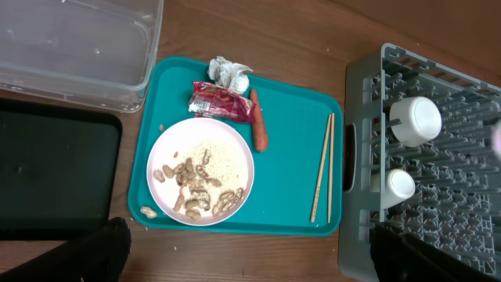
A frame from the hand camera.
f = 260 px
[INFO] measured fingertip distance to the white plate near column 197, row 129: 378 millimetres
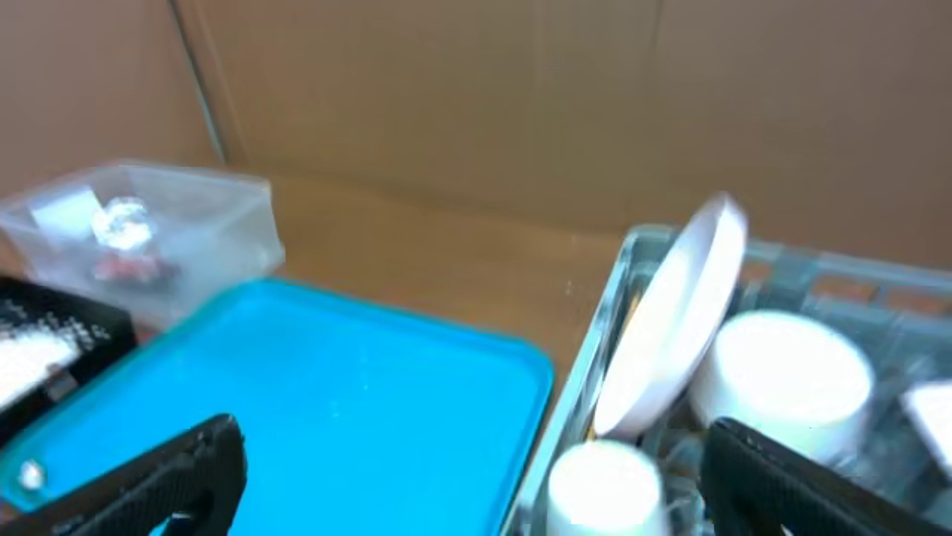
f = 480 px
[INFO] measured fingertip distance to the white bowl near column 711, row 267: 218 millimetres
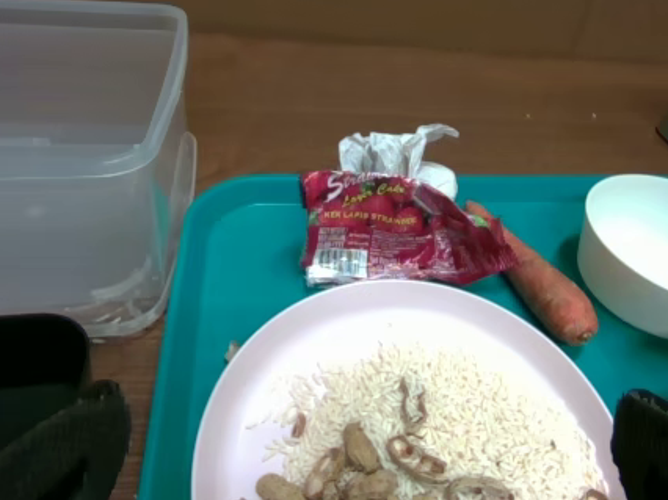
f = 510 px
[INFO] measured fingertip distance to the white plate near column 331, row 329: 171 millimetres
